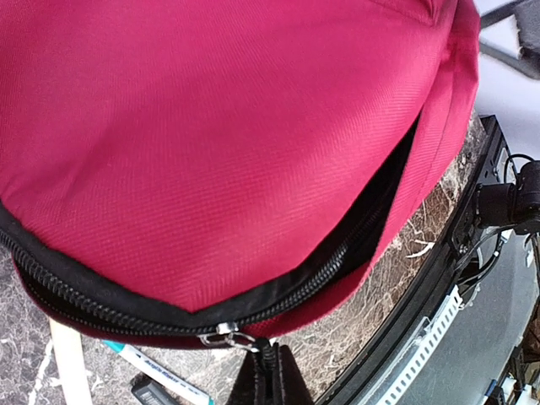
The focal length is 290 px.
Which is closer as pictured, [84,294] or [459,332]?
[84,294]

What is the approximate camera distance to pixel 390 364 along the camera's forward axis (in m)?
0.286

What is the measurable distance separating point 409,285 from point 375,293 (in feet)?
0.184

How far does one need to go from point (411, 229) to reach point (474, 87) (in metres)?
0.206

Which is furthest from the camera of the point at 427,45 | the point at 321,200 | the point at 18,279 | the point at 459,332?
the point at 459,332

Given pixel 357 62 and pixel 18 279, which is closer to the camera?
pixel 357 62

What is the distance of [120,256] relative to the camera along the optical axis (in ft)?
0.212

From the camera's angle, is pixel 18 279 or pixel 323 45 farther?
pixel 18 279

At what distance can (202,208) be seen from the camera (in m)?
0.071

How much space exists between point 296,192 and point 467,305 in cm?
44.2

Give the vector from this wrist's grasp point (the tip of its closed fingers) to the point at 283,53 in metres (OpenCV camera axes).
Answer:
(0.005, -0.109, 0.005)

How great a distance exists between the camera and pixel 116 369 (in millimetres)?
186

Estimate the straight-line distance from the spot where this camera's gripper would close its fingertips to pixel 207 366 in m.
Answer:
0.154

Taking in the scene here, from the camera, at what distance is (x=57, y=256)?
6.1cm

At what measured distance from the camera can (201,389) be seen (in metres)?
0.210

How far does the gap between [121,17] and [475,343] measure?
23.85 inches

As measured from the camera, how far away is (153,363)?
0.194 metres

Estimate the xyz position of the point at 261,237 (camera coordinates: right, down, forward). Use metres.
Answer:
(0.000, 0.009, 0.073)

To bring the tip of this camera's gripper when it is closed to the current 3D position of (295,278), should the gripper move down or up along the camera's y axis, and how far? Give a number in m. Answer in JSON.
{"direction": "up", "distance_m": 0.032}

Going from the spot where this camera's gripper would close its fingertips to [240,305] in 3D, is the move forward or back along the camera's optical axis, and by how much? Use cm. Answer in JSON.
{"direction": "back", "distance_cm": 1.7}

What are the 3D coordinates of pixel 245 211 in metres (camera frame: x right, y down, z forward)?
(-0.004, 0.002, 0.072)

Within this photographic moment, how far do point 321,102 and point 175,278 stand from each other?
0.068 meters

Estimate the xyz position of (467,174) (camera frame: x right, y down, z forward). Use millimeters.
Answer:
(310, -44, 360)

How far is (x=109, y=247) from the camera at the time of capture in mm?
64

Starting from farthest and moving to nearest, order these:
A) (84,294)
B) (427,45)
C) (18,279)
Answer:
(18,279)
(427,45)
(84,294)

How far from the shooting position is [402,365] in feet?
0.963

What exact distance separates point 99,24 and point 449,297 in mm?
452
